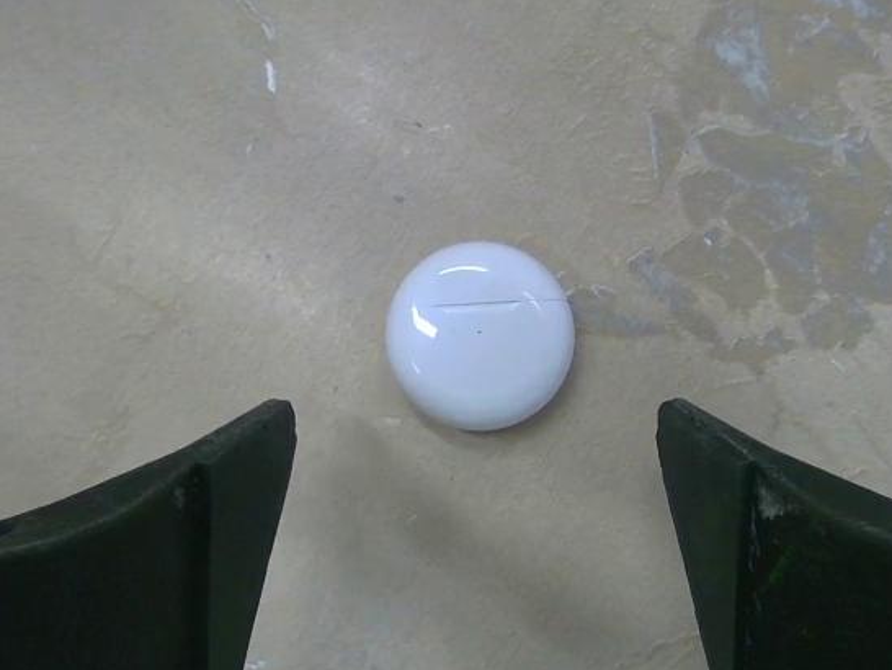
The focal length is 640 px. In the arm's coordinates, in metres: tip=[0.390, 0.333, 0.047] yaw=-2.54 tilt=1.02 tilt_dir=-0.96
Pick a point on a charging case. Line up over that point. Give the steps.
Charging case: at (477, 337)
Spot straight below the gripper: (475, 414)
Offset right in the image ≈ 0.001 m
Offset up in the image ≈ 0.019 m
Image right, in the arm's axes = (cos(yaw), sin(yaw)) = (cos(-2.54), sin(-2.54)) = (-0.824, -0.566)
Image up, in the arm's axes = (-sin(yaw), cos(yaw)) = (0.566, -0.824)
Move = offset right × image right + offset up × image up = 0.001 × (-0.824, -0.566) + 0.019 × (0.566, -0.824) = (0.010, -0.016) m
Target = tip + move = (0.390, 0.333) + (0.010, -0.016) = (0.400, 0.317) m
Length of the move = √(0.010² + (-0.016)²) = 0.019 m
Lined up before the move (within 0.02 m)? 0.019 < 0.02, so yes
